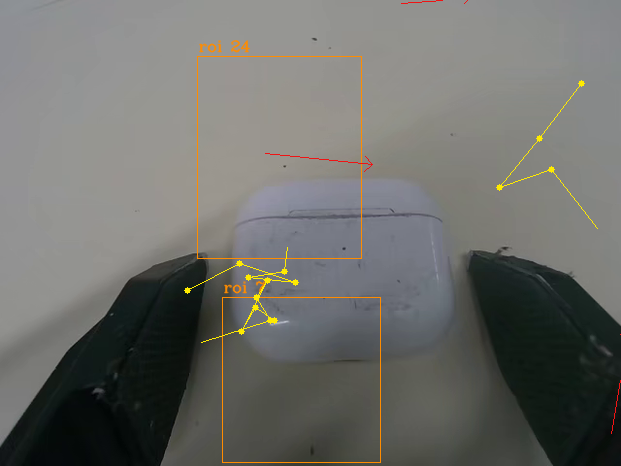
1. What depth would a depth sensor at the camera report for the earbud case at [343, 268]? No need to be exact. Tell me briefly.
Maybe 9 centimetres.
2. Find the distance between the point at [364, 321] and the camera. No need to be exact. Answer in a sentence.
The depth is 8 centimetres.
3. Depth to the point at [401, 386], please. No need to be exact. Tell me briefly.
9 centimetres.
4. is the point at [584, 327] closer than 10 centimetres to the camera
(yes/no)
yes
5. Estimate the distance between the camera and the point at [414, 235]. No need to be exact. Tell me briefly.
Estimated at 9 centimetres.
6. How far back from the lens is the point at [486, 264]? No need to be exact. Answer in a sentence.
The camera is 8 centimetres from the point at [486, 264].
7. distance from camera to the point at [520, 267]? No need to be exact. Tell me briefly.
Depth: 8 centimetres.
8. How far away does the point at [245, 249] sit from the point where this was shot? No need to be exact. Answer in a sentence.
I'd say 9 centimetres.
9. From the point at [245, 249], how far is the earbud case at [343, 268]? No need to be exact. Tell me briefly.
Roughly 2 centimetres.
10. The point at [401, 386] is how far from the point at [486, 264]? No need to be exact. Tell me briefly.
Looks like 4 centimetres.
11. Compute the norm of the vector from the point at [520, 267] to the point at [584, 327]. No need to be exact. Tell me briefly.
Best guess: 2 centimetres.
